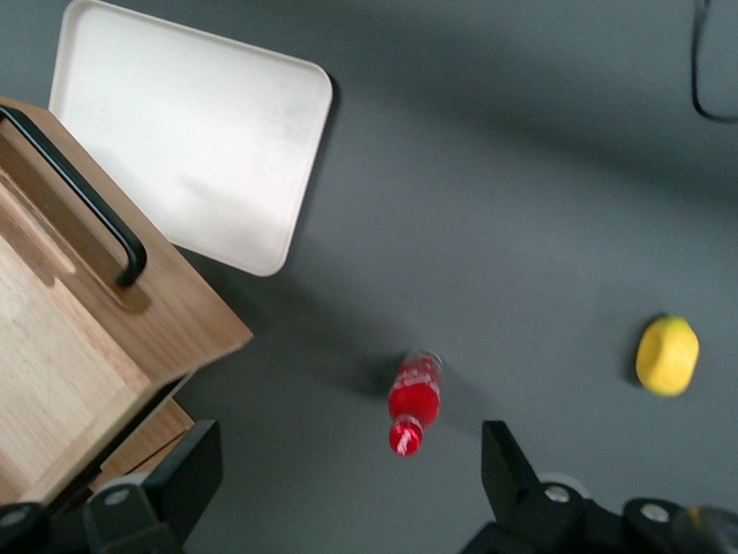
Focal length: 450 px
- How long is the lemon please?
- It comes to about 8.6 centimetres.
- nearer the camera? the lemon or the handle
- The handle is nearer.
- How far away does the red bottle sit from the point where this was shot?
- Roughly 43.9 centimetres.
